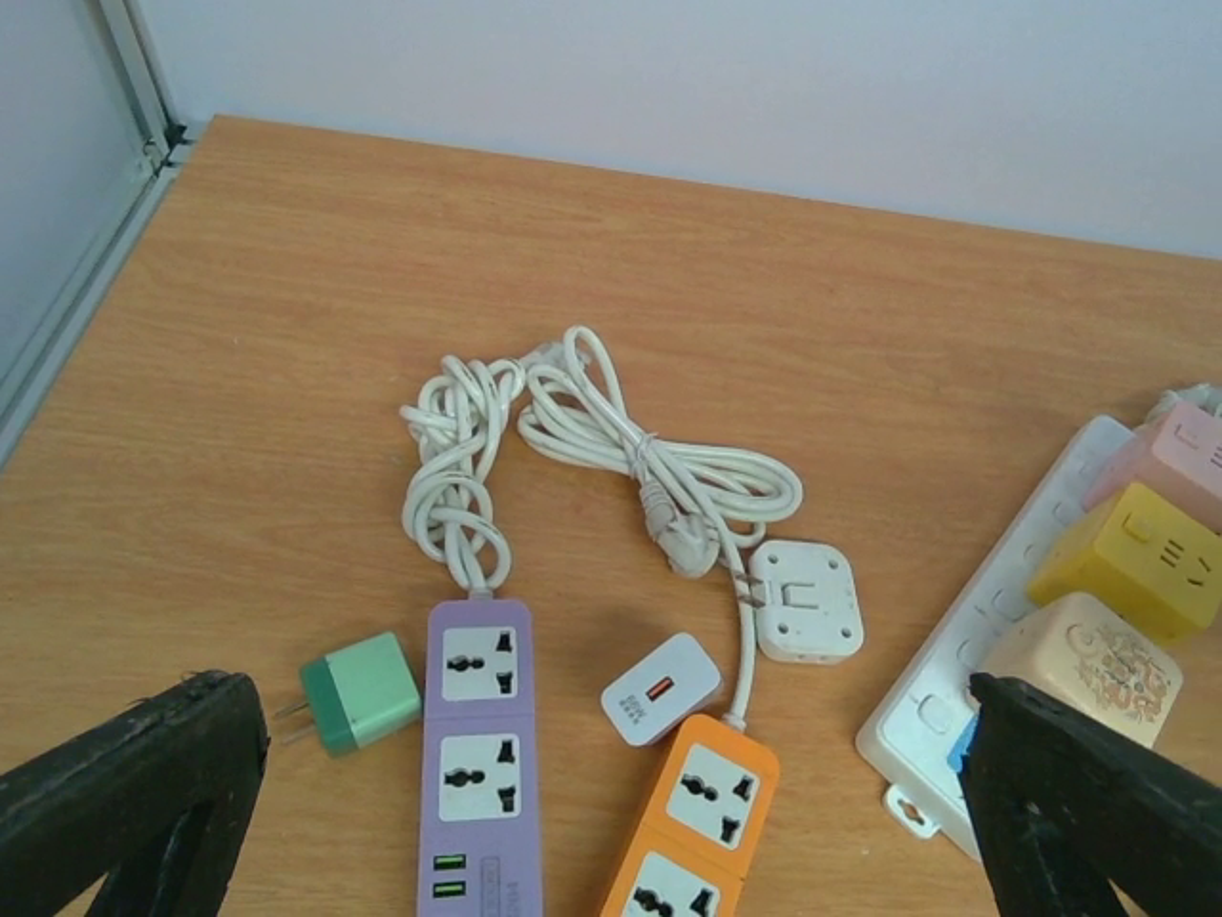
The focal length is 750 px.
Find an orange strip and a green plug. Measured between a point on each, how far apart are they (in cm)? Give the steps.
Orange strip: pixel (697, 822), depth ≈ 31.7 cm
Green plug: pixel (363, 692), depth ≈ 33.2 cm
Difference across the image ≈ 15.6 cm
Depth difference = 33.2 - 31.7 = 1.5 cm
Total distance = √(difference across the image² + depth difference²) = √(15.6² + 1.5²) = 15.7 cm
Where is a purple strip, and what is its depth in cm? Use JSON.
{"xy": [480, 765], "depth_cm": 31.8}
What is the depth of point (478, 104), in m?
0.582
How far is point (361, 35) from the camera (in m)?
0.541
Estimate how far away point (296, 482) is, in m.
0.415
